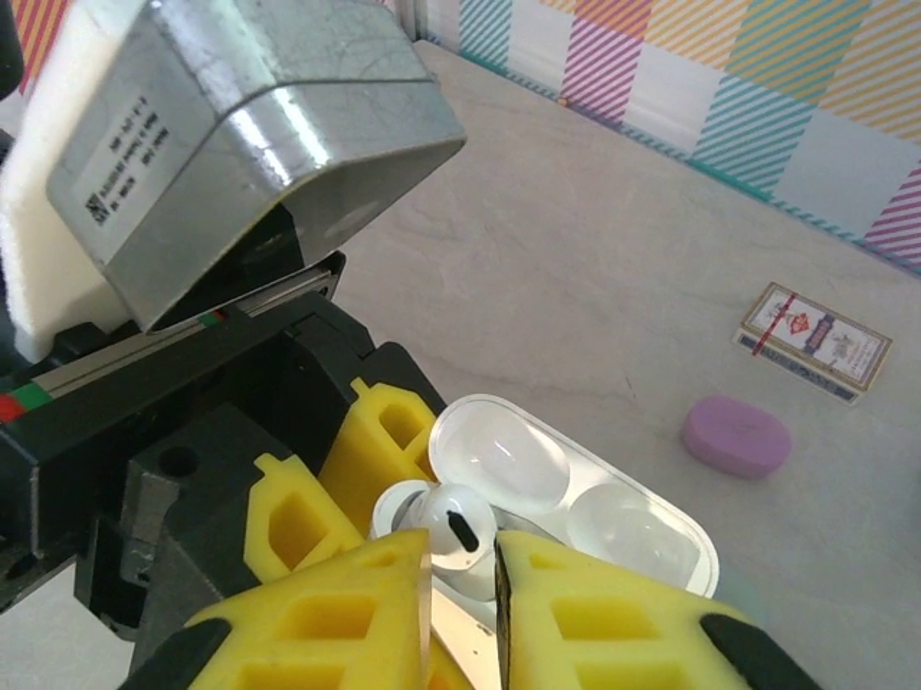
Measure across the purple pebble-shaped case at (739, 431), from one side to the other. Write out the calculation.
Real span ~ 4.5 cm
Opposite edges: (722, 470), (751, 405)
Span in the image = sqrt((751 - 722)**2 + (470 - 405)**2) = 71 px
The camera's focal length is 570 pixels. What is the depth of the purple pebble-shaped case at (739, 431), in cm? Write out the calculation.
Depth = focal length * real span / span in the image = 570 * 4.5 / 71 = 36.1 cm
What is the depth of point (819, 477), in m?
0.347
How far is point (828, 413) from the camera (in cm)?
37.6
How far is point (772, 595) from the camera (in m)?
0.304
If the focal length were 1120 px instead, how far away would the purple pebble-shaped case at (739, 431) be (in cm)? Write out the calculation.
Depth = focal length * real span / span in the image = 1120 * 4.5 / 71 = 71.0 cm
